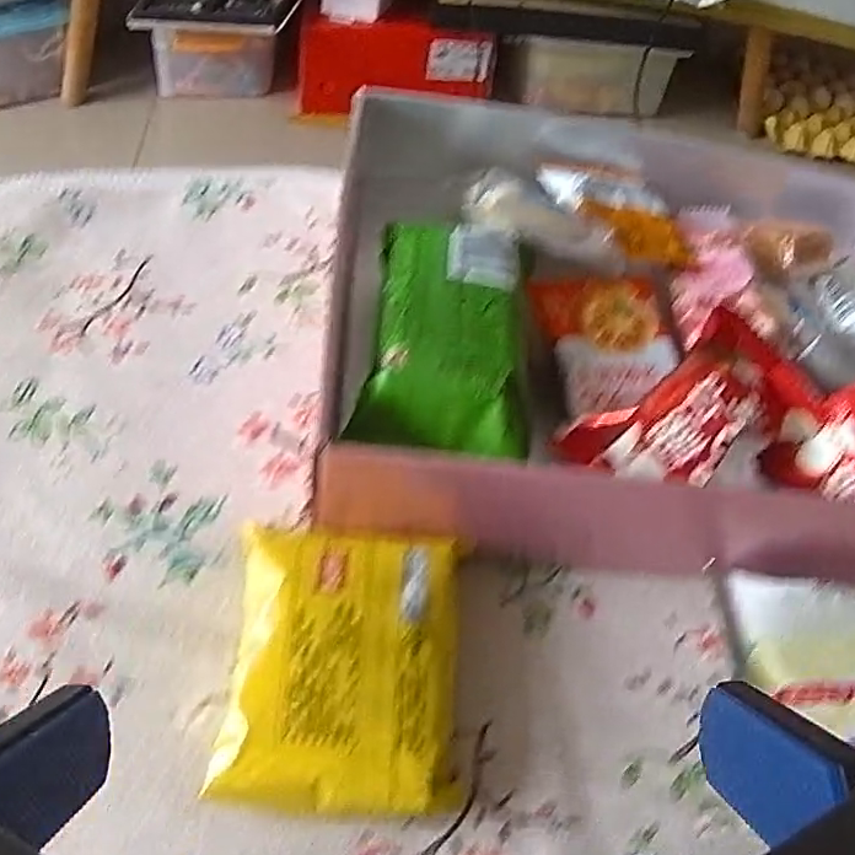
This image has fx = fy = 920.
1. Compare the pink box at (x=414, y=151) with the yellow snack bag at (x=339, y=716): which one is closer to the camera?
yellow snack bag
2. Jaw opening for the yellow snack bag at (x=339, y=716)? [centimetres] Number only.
5.4
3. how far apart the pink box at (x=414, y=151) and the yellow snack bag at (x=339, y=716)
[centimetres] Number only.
24.9
